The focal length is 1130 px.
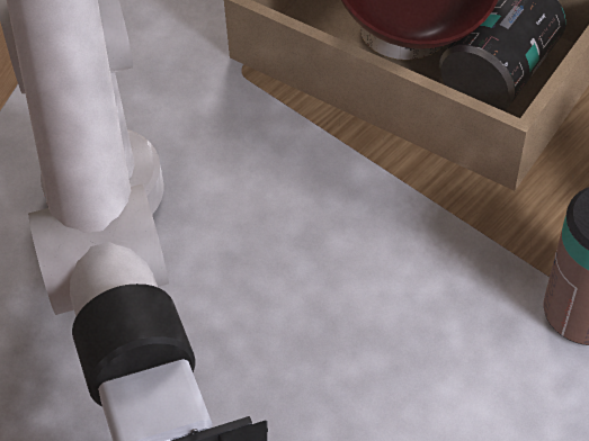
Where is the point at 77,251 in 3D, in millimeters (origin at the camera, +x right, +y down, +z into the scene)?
(-148, 21, 771)

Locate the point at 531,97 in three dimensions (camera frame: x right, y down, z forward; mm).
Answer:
(215, -112, 1016)

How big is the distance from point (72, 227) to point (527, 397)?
35.4 centimetres

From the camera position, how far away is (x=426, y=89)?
3.048ft

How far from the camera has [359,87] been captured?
978 mm

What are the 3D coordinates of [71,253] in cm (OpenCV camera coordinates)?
(-15.2, 2.3, 77.0)

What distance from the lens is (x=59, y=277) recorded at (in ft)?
2.527

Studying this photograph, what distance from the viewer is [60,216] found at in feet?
2.546

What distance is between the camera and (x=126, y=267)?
29.94 inches

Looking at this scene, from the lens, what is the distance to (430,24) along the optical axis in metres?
1.002

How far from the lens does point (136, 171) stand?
0.935 metres

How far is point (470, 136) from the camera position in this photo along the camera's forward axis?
939 mm

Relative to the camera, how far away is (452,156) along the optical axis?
97.1 cm
